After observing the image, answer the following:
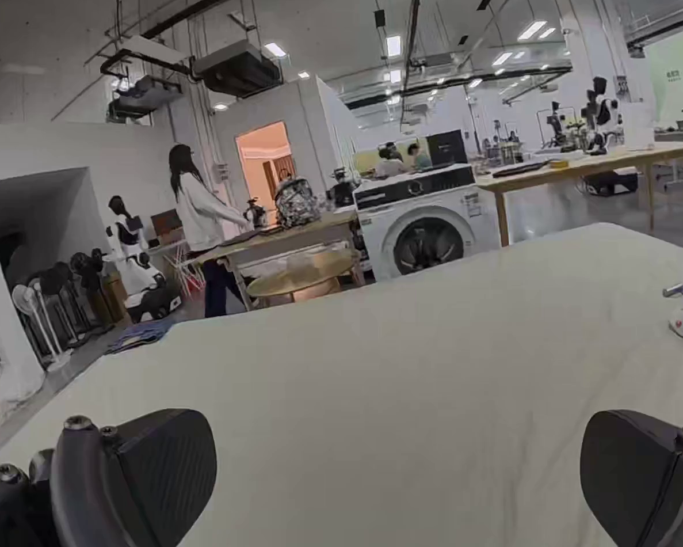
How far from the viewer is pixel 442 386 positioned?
515 millimetres

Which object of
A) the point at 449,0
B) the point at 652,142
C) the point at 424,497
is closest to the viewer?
the point at 424,497

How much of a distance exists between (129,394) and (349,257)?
1.49m

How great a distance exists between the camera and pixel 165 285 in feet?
12.18

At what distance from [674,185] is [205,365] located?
5.32 meters

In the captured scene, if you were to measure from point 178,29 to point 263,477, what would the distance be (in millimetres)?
7264

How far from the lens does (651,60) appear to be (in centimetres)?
257.0

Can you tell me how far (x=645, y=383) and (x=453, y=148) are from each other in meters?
8.08

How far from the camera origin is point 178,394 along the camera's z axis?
0.73m

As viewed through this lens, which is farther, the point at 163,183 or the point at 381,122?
the point at 381,122

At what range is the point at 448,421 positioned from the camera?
17.14 inches

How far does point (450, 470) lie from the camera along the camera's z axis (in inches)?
13.99

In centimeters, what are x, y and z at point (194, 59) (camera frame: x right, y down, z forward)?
(-295.0, -388.9, 495.5)

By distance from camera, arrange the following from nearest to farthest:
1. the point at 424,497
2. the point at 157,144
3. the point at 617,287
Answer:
1. the point at 424,497
2. the point at 617,287
3. the point at 157,144

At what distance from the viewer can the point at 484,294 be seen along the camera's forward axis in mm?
766

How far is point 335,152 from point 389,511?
21.558 feet

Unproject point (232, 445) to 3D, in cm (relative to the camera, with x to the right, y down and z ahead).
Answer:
(-20.3, 30.4, 52.1)

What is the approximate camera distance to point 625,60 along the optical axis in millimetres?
3650

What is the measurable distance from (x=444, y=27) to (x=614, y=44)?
5053mm

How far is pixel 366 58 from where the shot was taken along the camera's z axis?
7.92 m

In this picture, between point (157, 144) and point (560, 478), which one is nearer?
point (560, 478)

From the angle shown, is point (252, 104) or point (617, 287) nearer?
point (617, 287)

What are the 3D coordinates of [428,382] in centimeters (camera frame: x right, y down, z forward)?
(14.6, 19.2, 53.6)
